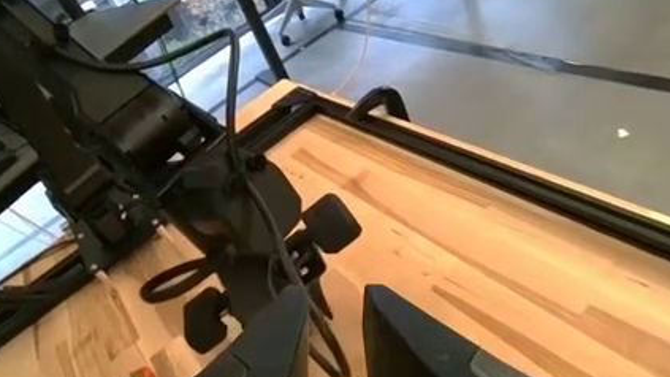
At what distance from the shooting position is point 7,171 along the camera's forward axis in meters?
1.011

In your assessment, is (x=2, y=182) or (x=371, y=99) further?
(x=2, y=182)

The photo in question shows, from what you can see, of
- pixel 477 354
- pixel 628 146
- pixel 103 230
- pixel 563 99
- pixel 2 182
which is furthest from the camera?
pixel 563 99

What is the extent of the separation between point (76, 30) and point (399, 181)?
118.3 cm

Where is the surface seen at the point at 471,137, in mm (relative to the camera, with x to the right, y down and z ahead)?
(526, -197, 2087)

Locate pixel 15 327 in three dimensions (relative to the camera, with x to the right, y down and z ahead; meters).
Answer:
(-0.458, 0.198, 0.688)

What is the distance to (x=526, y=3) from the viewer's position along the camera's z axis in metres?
2.717

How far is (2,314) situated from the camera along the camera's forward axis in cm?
70.8

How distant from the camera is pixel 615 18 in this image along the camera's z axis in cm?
232.7

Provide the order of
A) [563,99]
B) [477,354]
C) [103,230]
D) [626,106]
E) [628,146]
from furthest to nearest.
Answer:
[563,99] → [626,106] → [628,146] → [103,230] → [477,354]

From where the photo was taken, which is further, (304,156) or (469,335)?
(304,156)

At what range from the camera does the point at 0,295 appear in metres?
0.665

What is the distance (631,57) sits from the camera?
209.4cm

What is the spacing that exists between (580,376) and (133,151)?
0.374 metres

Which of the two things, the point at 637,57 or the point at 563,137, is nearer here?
the point at 563,137

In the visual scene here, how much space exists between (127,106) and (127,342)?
340mm

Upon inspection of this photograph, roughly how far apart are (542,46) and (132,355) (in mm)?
2275

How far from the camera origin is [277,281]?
0.389 m

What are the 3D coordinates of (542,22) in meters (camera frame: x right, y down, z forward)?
(0.953, -0.762, 2.522)

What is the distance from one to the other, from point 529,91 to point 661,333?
1912 mm

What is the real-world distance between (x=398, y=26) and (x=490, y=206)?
8.902 feet

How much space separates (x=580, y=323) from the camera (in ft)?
1.399

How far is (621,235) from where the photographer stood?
18.47 inches
